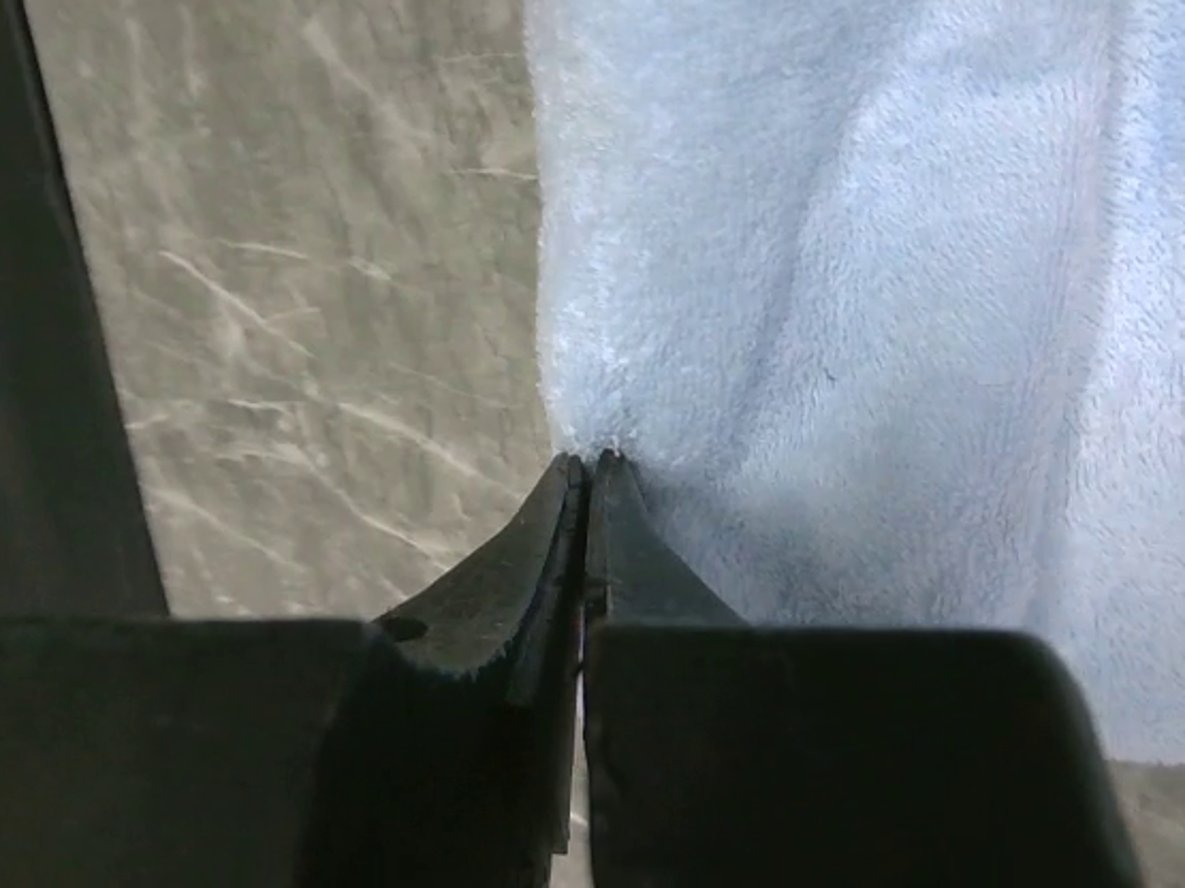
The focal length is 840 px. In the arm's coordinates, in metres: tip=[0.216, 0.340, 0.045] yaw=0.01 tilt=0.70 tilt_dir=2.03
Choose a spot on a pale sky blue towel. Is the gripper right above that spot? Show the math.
Pale sky blue towel: pixel (914, 141)
Going straight down, the gripper lands at: (653, 419)
Offset right in the picture ≈ 0.050 m
Offset up in the picture ≈ 0.058 m
Picture right, in the arm's axes = (cos(yaw), sin(yaw)) = (cos(0.01), sin(0.01)) = (1.000, 0.010)
Picture up, in the arm's axes = (-sin(yaw), cos(yaw)) = (-0.010, 1.000)
Move = offset right × picture right + offset up × picture up = 0.050 × (1.000, 0.010) + 0.058 × (-0.010, 1.000) = (0.049, 0.059) m
Goal = tip + move = (0.216, 0.340) + (0.049, 0.059) = (0.265, 0.399) m
Distance to move = √(0.049² + 0.059²) = 0.077 m
Lined up (within 0.02 m)? 0.077 ≥ 0.02, so no
